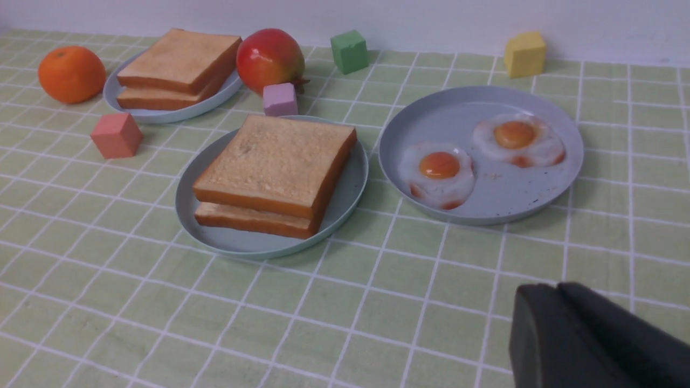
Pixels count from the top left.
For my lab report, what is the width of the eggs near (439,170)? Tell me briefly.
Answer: Just about 7.1 centimetres.
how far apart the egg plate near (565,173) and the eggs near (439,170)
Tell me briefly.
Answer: Estimated: 11.3 centimetres.
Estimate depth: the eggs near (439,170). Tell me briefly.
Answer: The depth is 45.8 centimetres.
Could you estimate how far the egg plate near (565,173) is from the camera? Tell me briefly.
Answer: 44.4 centimetres or so.
